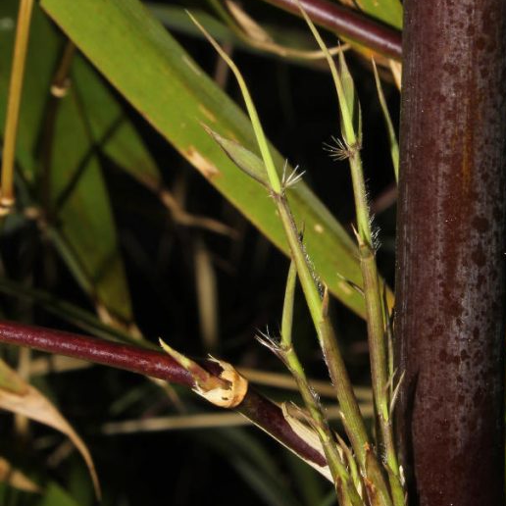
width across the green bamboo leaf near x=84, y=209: 1.5 cm
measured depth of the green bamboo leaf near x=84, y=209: 34.6 cm
